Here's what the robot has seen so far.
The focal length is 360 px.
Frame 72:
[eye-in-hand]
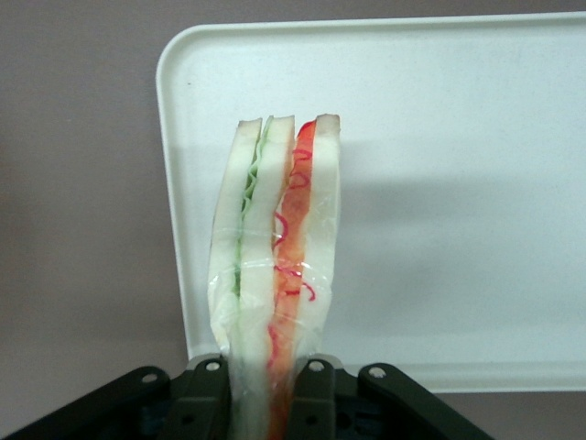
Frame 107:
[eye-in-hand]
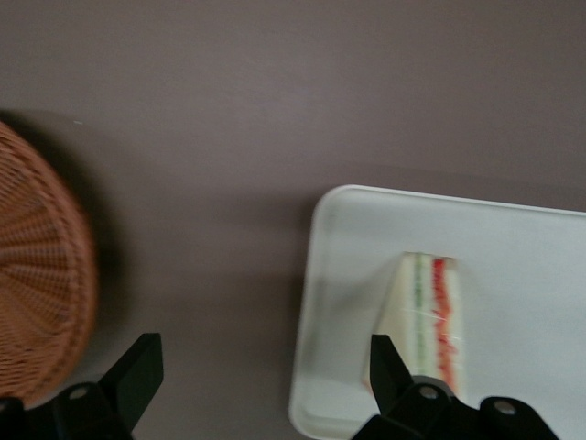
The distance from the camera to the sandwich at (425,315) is 30 cm.
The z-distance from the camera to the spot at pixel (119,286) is 35 cm.
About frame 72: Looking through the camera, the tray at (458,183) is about 25 cm away.
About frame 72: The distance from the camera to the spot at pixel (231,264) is 13 cm.
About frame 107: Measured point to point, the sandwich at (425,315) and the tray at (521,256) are 12 cm apart.
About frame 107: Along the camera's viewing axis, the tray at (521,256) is 33 cm out.
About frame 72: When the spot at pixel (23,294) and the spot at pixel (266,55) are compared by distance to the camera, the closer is the spot at pixel (266,55).
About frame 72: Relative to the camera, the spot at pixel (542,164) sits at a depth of 24 cm.
